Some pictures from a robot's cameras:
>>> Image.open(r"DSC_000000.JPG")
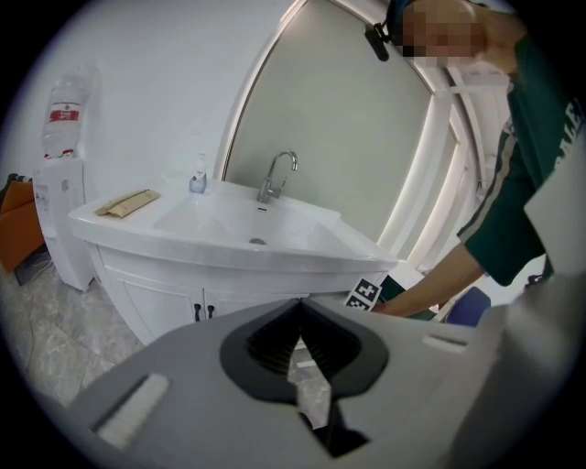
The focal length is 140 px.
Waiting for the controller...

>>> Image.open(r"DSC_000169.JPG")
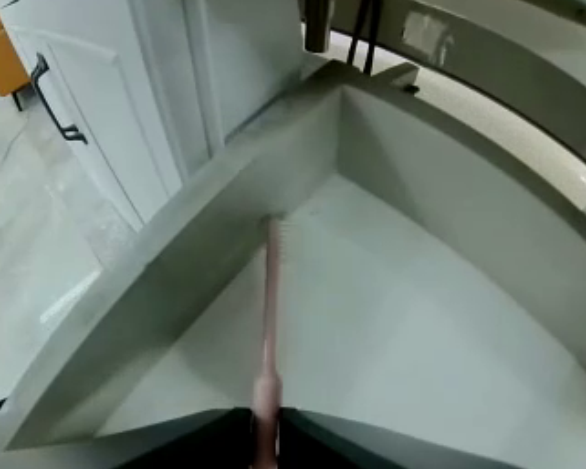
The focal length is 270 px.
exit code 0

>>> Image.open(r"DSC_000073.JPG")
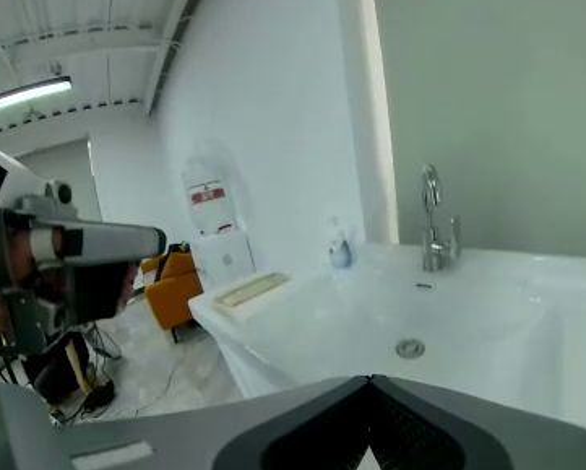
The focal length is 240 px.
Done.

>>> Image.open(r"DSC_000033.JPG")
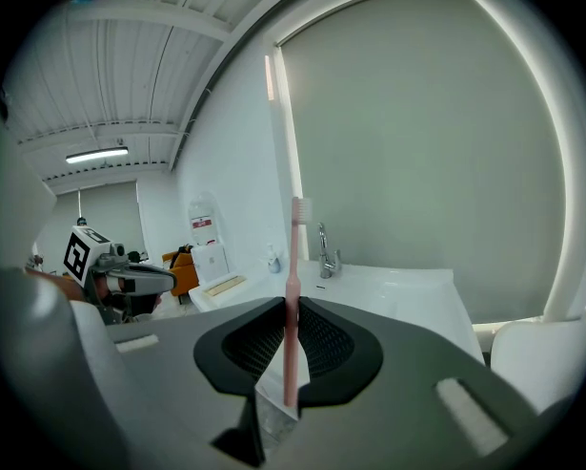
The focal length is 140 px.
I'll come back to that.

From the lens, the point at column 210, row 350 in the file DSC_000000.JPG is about 4.2 centimetres away.
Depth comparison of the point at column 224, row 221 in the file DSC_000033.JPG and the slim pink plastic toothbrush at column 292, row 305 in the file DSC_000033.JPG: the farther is the point at column 224, row 221 in the file DSC_000033.JPG.
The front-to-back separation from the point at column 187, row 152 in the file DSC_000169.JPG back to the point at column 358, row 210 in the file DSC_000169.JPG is 2.7 centimetres.
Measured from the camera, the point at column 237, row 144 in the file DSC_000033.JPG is 92.6 centimetres away.
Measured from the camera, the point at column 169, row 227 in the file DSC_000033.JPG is 290.4 centimetres away.
